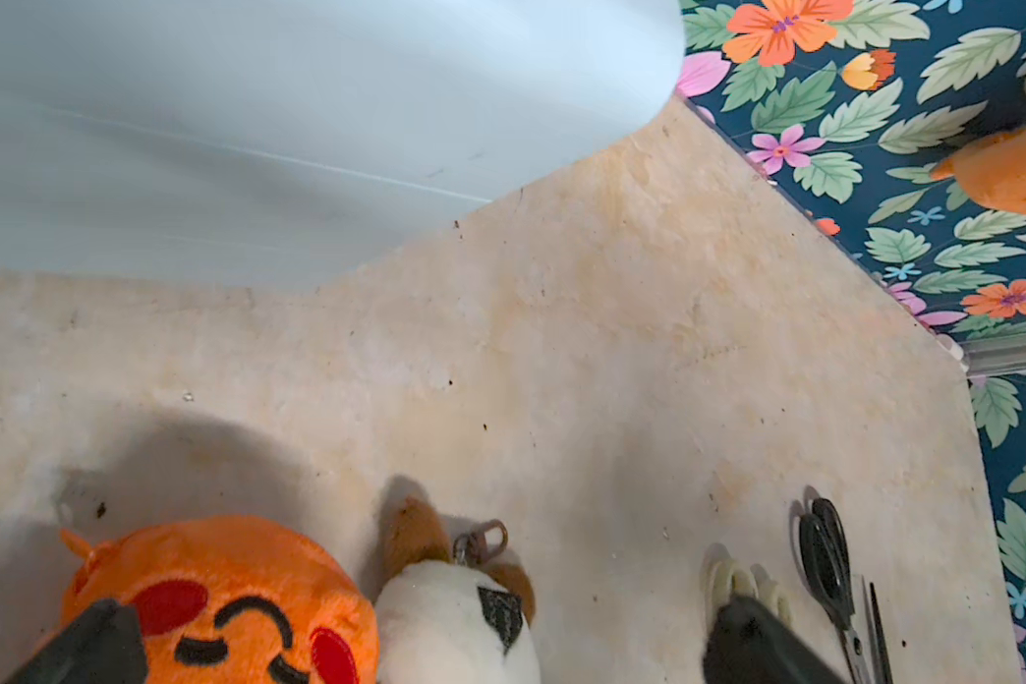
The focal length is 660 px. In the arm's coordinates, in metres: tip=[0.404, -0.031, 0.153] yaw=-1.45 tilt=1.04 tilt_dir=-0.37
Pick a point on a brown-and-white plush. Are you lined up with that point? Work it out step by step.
Brown-and-white plush: at (457, 671)
Spot straight below the gripper: (207, 599)
Gap right in the image ≈ 0.089 m
Gap up in the image ≈ -0.024 m
Image right, in the arm's axes = (cos(yaw), sin(yaw)) = (cos(-1.45), sin(-1.45)) = (0.121, -0.993)
Image up, in the arm's axes = (-sin(yaw), cos(yaw)) = (0.993, 0.121)
Move = gap right · image right + gap up · image up = 0.089 · (0.121, -0.993) + (-0.024) · (0.993, 0.121) = (-0.013, -0.091) m
Goal = tip + move = (0.404, -0.031) + (-0.013, -0.091) = (0.391, -0.122) m
Length of the move = √((-0.013)² + (-0.091)²) = 0.092 m
Lined up (within 0.02 m)? 0.092 ≥ 0.02, so no
